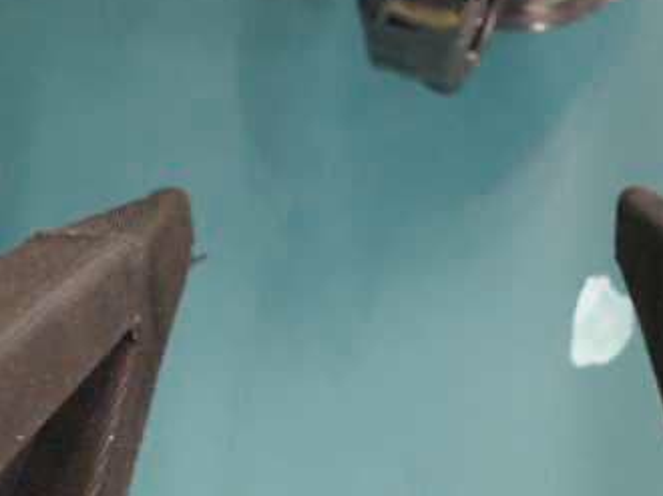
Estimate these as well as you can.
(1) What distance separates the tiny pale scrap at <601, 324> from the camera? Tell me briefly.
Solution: Roughly 0.259 m from the viewpoint.
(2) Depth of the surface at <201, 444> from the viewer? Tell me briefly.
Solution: 0.261 m or so.
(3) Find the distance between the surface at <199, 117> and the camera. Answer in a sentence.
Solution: The camera is 0.278 m from the surface at <199, 117>.
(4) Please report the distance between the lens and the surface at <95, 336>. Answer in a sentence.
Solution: The camera is 0.129 m from the surface at <95, 336>.
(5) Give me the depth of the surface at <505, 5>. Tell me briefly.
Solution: Roughly 0.257 m from the viewpoint.
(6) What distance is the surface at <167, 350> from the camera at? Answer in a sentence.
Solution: The depth is 0.266 m.
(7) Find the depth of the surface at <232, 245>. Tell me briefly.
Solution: Somewhere near 0.270 m.
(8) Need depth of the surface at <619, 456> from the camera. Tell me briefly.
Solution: 0.252 m or so.
